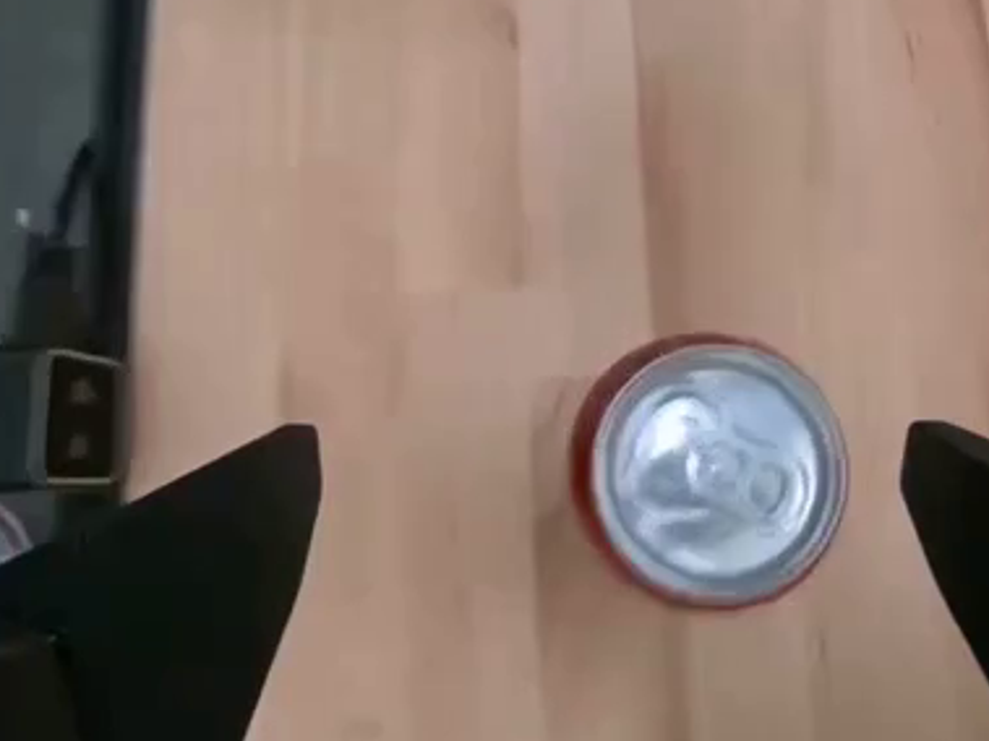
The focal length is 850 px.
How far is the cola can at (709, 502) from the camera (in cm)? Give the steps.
Real span ≈ 5.7 cm
Opposite edges: (709, 335), (709, 606)
Span in pixels = 606 - 335 = 271 px
Distance from the camera = focal length × real span / span in pixels = 850 × 5.7 / 271 = 17.9 cm
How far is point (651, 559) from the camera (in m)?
0.176
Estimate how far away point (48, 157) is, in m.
1.213
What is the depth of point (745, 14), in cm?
33.5
